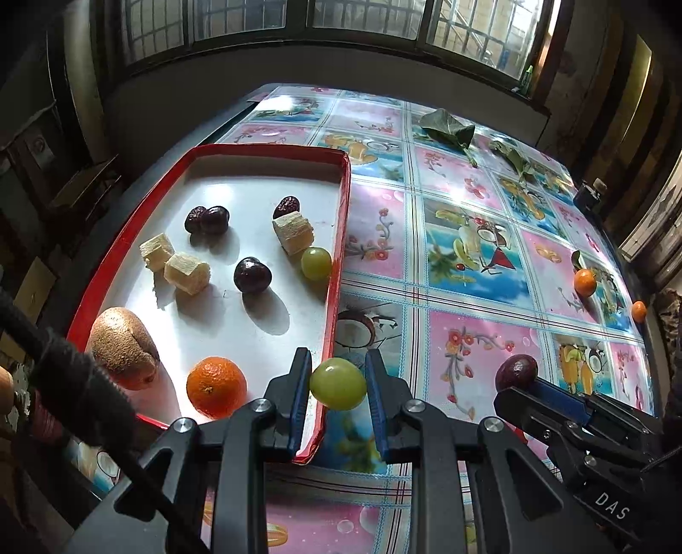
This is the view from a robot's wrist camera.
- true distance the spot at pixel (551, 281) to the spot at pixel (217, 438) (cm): 34.6
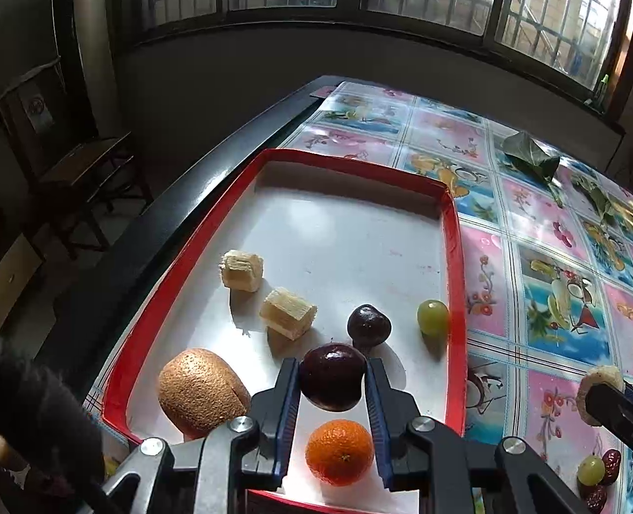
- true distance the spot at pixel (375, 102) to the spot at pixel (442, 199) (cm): 31.8
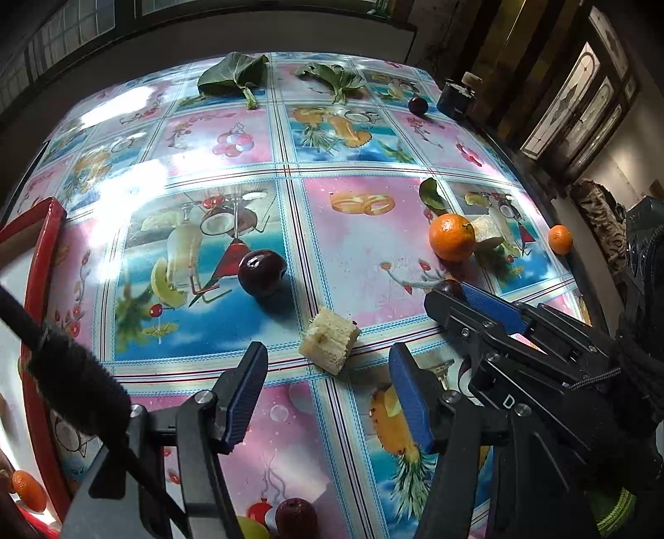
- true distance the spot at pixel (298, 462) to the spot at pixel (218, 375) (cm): 6.5
